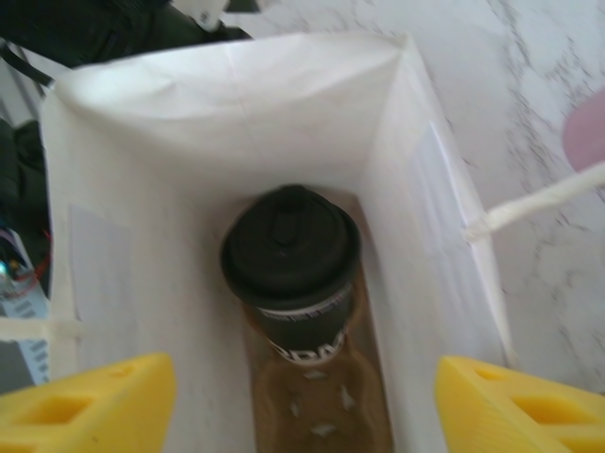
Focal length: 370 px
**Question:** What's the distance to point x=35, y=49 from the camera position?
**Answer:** It's roughly 17.0cm from the lens.

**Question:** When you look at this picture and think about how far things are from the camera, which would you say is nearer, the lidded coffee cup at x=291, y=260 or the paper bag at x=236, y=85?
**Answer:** That would be the paper bag.

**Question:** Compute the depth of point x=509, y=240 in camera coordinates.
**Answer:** 35.6cm.

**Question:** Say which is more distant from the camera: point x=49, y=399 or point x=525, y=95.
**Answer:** Point x=525, y=95 is more distant.

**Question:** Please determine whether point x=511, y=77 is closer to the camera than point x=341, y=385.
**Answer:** no

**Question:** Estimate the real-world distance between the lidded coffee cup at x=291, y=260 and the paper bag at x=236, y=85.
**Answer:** I'd say 11.3cm.

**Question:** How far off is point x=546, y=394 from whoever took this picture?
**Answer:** I'd estimate 7.0cm.

